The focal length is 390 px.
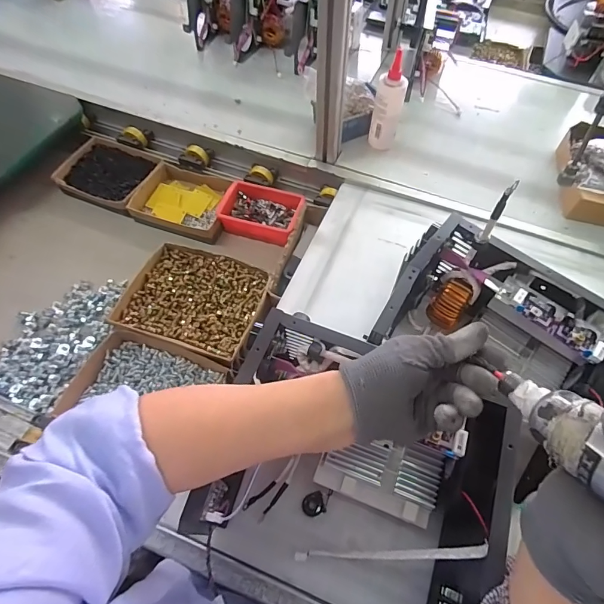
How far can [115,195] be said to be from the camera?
78.7cm

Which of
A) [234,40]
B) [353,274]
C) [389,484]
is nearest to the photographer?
[389,484]

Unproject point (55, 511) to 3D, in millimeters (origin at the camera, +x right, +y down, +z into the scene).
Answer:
(-143, 123, 247)

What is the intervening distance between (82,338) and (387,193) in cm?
56.9

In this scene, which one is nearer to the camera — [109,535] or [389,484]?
[109,535]

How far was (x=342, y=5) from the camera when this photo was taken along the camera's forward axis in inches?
20.40

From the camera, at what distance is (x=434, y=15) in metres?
0.771

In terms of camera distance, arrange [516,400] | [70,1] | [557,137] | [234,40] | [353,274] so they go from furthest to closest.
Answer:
[70,1]
[234,40]
[557,137]
[353,274]
[516,400]

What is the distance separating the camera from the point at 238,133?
2.579 feet

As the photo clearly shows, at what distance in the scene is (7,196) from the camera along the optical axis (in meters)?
0.772

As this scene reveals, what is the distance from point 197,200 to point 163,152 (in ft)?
0.607

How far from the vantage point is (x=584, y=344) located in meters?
0.409

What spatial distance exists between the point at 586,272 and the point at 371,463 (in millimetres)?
479

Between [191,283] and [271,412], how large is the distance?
0.415m

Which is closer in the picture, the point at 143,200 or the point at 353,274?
the point at 353,274

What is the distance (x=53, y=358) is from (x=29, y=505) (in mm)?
435

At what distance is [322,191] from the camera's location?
2.421 feet

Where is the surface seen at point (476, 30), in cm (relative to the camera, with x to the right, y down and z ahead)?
(45.7, -71.0, 96.3)

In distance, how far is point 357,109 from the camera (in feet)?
2.417

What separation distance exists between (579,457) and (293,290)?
45.0 cm

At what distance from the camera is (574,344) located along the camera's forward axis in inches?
15.93

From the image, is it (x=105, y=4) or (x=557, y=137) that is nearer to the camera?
(x=557, y=137)

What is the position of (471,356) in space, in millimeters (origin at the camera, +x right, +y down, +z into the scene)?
(137, 43, 305)
